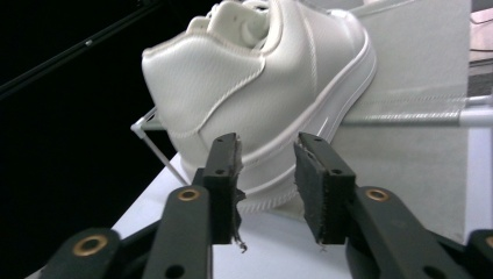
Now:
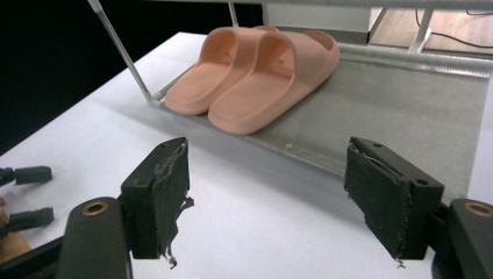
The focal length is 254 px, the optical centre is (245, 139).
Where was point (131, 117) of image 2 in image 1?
hidden
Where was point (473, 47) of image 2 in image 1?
[491, 52]
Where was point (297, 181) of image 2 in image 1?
[315, 243]
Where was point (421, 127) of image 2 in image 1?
[414, 173]
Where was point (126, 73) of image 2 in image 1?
[168, 168]
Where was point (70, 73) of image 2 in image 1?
[125, 170]
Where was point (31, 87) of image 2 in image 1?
[98, 189]
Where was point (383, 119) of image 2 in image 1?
[380, 172]
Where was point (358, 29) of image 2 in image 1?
hidden
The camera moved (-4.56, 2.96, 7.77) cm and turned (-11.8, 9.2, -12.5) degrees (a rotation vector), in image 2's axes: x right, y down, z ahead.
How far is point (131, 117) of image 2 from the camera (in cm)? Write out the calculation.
In image 1: hidden, so can't triangulate
Depth by eye ≈ 43.7 cm
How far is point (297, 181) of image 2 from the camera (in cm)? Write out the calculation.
In image 1: (315, 243)
Lens distortion: small
Corrected for the turn = (315, 243) rotated by (11.8, -9.2, 12.5) degrees = (253, 192)
Parallax in x = 253 - 297 = -44 px
Pixels from centre = 253 - 245 = 8 px
Depth = (focal length * move right - pixels from centre * move ahead) / parallax = (254 * (-4.56) - 8 * 7.77) / (-44) = (-1158.24 - 62.16) / (-44) = -1220.4 / (-44) = 27.7 cm
